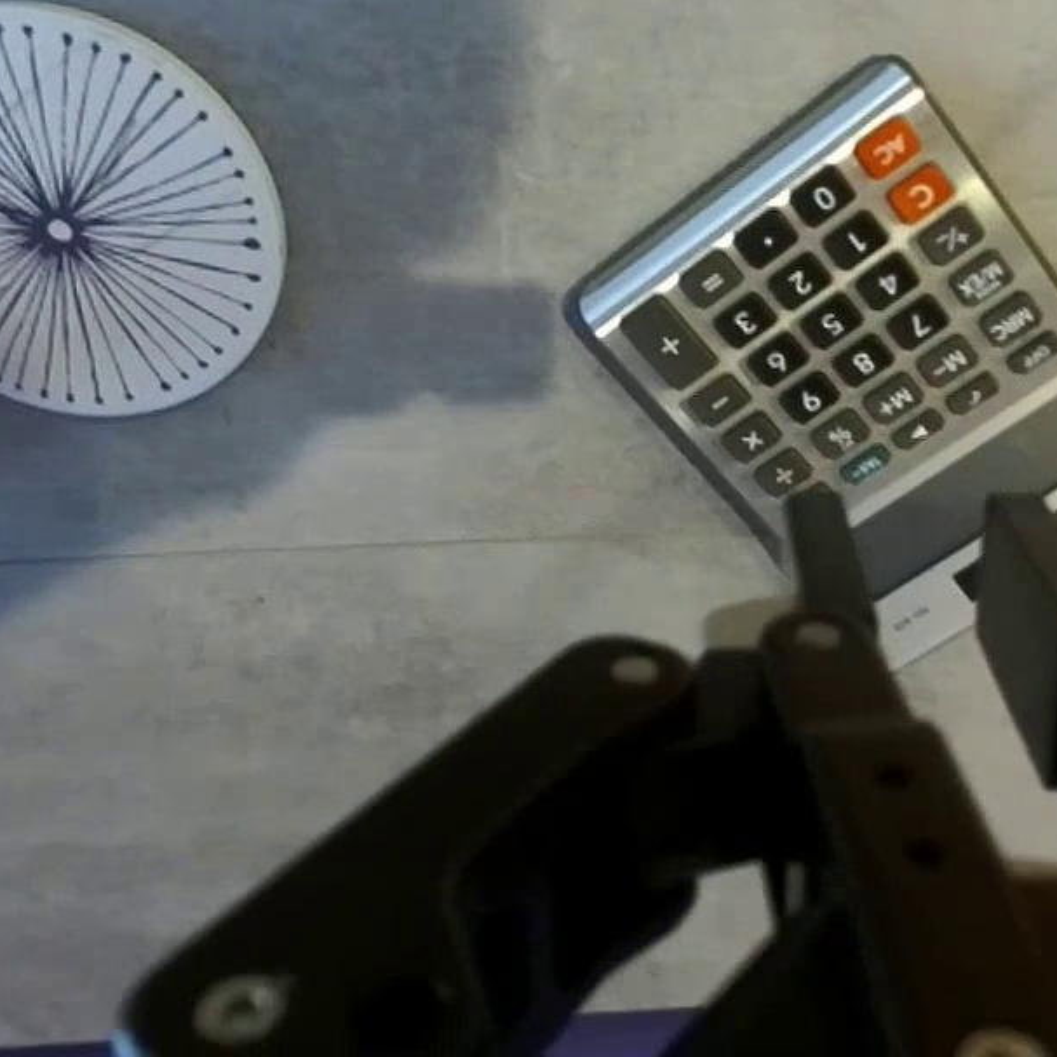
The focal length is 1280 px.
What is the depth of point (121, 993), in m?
0.470
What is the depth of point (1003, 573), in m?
0.160
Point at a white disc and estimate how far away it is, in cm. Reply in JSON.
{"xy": [56, 215], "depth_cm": 30.6}
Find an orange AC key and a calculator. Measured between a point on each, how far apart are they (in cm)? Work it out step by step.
Orange AC key: pixel (923, 192), depth ≈ 30.7 cm
Calculator: pixel (838, 328), depth ≈ 32.3 cm
Difference in the image plane ≈ 3.6 cm
Depth difference = 32.3 − 30.7 = 1.6 cm
Total distance = √(difference in the image plane² + depth difference²) = √(3.6² + 1.6²) = 3.9 cm
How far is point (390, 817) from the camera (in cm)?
9.9
